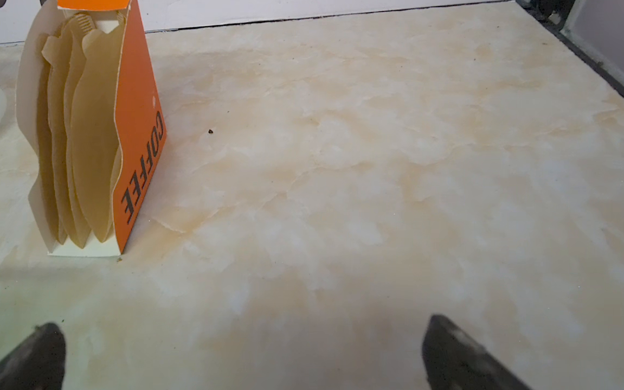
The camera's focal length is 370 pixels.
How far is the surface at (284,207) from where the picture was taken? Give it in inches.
~9.5in
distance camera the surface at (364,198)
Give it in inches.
~9.8in
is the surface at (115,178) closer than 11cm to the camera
no
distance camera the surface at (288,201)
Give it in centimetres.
~24.5cm
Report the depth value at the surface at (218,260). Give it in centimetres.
~21.7cm
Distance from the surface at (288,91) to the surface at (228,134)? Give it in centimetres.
~7.1cm
